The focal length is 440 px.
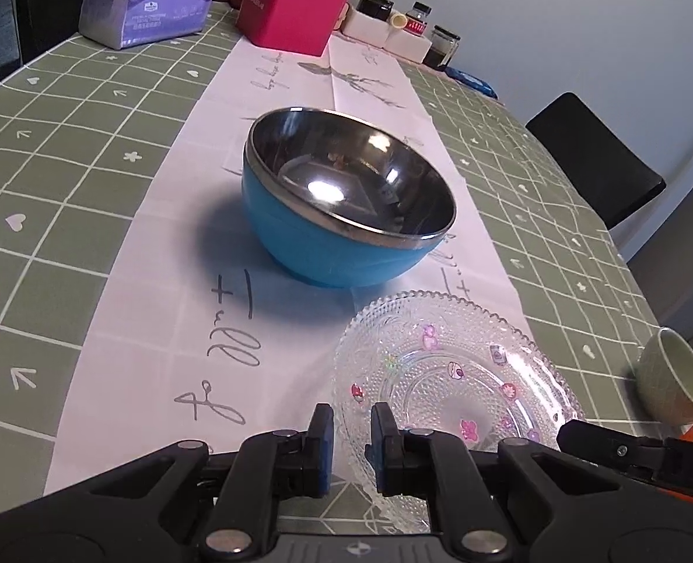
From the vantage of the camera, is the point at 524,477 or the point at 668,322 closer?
the point at 524,477

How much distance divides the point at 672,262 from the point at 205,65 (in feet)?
8.77

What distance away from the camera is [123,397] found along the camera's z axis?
16.9 centimetres

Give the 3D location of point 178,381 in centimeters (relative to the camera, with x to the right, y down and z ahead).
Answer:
(-7.7, 4.5, 18.6)

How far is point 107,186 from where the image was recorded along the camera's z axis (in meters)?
0.25

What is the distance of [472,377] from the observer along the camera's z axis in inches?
8.23

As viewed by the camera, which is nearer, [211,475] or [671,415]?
[211,475]

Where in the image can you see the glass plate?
(450,383)

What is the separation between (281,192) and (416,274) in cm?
14.0

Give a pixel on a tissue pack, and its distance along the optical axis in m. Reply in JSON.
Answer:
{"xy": [146, 10], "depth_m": 0.400}

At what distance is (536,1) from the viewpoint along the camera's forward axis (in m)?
0.83

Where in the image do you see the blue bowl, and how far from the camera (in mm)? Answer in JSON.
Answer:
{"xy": [350, 202], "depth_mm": 276}

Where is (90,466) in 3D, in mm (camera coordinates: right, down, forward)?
(-104, 73, 141)

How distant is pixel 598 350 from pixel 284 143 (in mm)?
323

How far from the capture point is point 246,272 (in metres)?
0.25

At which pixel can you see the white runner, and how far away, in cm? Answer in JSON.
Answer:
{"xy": [216, 214], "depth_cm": 27.5}

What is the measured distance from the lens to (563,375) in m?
0.30

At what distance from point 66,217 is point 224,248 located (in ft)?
0.34

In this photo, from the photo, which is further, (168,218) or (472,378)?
(168,218)

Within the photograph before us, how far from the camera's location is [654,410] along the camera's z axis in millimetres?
303

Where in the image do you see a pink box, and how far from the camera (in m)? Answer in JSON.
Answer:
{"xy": [292, 10], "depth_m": 0.535}

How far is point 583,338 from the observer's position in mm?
354
